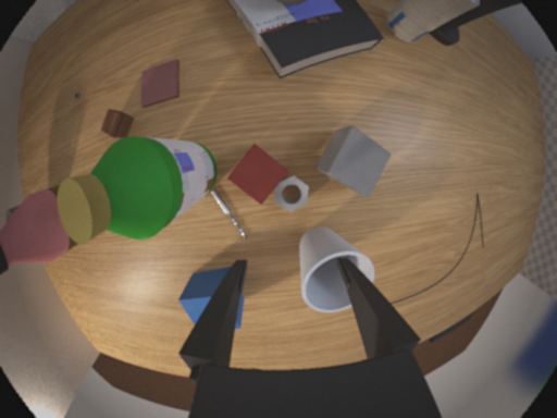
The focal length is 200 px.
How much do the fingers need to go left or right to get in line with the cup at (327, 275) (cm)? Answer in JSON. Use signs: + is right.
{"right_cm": 5}

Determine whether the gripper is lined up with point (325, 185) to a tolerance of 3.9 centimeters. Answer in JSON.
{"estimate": false}

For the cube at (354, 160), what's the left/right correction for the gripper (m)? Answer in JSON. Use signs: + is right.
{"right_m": 0.06}

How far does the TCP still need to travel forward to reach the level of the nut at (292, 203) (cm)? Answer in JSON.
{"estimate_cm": 8}

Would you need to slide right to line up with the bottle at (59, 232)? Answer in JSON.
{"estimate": false}

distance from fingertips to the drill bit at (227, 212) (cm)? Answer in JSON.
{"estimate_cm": 11}

